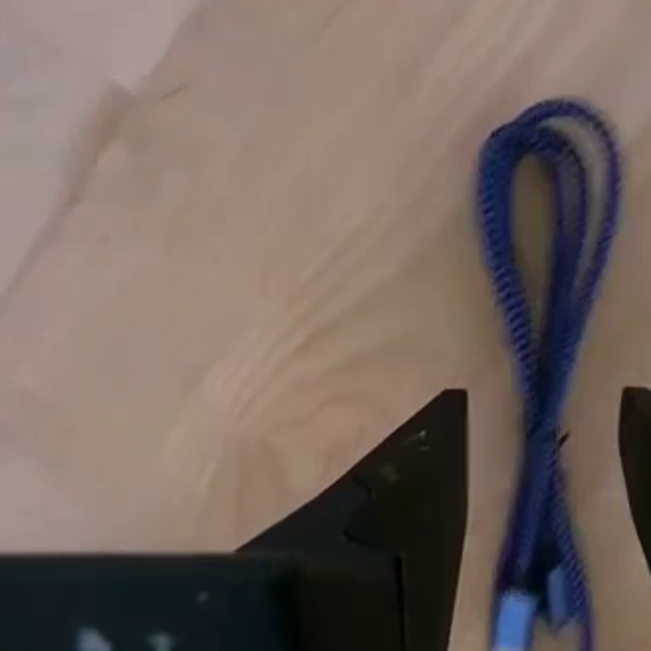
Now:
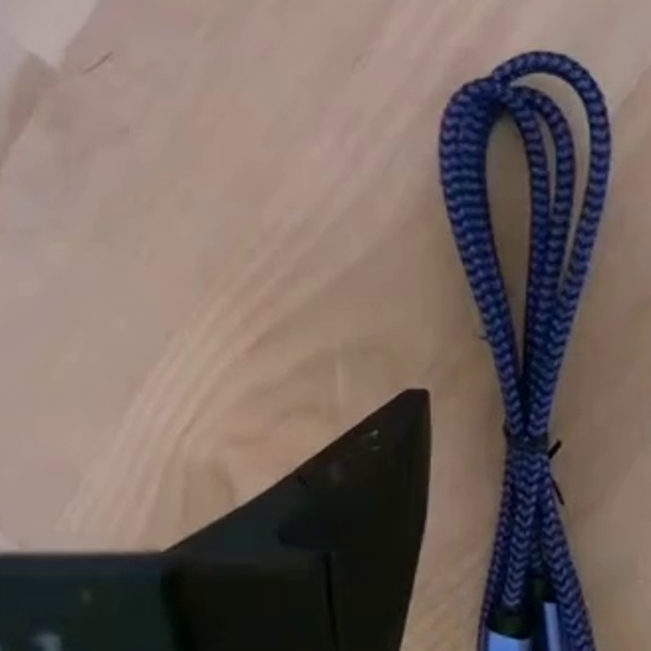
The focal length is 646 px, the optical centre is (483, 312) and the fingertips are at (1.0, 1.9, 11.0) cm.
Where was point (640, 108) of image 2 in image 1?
out of view
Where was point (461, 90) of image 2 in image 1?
[492, 134]
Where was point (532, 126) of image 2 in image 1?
[554, 162]
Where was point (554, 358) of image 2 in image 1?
[568, 361]
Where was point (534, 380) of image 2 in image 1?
[551, 379]
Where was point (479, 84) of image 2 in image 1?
[507, 128]
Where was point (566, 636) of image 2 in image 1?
[567, 602]
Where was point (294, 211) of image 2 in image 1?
[347, 222]
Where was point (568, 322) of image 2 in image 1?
[580, 332]
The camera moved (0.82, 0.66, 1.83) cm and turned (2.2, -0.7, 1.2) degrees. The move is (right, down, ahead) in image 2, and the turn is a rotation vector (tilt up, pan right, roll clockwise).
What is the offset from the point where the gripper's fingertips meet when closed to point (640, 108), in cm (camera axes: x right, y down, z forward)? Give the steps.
Same point in image 1: out of view, so can't triangulate
Depth by eye ≈ 12.9 cm
Right of the camera = (x − centre x) × depth / focal length = (640 − 483) × 12.9 / 646 = 3.1 cm
Down from the camera = (y − centre y) × depth / focal length = (108 − 312) × 12.9 / 646 = -4.1 cm
From the fingertips = (right, down, depth) − fingertips = (3.1, -4.1, 12.9) − (1.0, 1.9, 11.0) = (2.1, -6.0, 1.9) cm
Between the fingers? no
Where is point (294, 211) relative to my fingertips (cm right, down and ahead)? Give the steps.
Same point in image 1: (347, 222)
Lens distortion: small
Corrected for the turn = (347, 222) rotated by (-2.2, 0.7, -1.2) degrees = (354, 250)
Parallax in x = 354 − 294 = 60 px
Pixels from centre = 354 − 483 = -129 px
Depth = (focal length × move right − pixels from centre × move ahead) / parallax = (646 × 0.82 − (-129) × 1.83) / 60 = (529.72 − (-236.07)) / 60 = 765.79 / 60 = 12.8 cm
Right of the camera = (x − centre x) × depth / focal length = (294 − 483) × 12.8 / 646 = -3.7 cm
Down from the camera = (y − centre y) × depth / focal length = (211 − 312) × 12.8 / 646 = -2.0 cm
From the fingertips = (right, down, depth) − fingertips = (-3.7, -2.0, 12.8) − (1.0, 1.9, 11.0) = (-4.7, -3.9, 1.8) cm
Between the fingers? no
